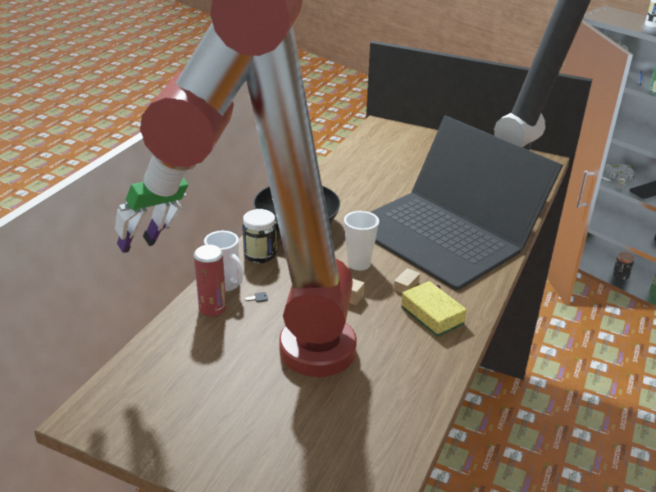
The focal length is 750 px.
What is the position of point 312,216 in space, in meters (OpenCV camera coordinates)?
(-0.024, -0.045, 1.171)

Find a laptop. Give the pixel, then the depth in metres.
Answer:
[467,205], 1.733 metres

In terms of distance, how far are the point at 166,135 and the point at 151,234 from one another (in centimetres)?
28.2

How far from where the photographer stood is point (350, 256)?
156.5cm

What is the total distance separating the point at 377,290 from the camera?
152.1 cm

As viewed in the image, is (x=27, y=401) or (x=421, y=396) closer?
(x=421, y=396)

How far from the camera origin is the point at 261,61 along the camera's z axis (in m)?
1.034

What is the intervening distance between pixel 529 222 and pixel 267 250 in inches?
22.35

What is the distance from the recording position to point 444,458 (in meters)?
2.203

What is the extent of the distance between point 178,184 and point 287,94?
234mm

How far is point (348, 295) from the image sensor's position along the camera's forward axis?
1283mm

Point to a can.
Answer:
(210, 280)

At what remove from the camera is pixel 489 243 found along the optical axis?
5.416 ft

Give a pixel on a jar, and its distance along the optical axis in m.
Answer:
(259, 236), 1.546 m

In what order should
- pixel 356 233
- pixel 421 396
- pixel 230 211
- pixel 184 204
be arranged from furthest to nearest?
1. pixel 230 211
2. pixel 184 204
3. pixel 356 233
4. pixel 421 396

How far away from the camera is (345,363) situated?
1.313 m

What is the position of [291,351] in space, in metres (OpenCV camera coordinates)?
(-0.063, 0.183, 1.311)

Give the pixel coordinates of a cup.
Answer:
(360, 239)

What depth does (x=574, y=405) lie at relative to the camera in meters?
2.395

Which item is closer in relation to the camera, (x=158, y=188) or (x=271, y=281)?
(x=158, y=188)

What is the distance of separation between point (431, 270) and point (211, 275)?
18.32 inches
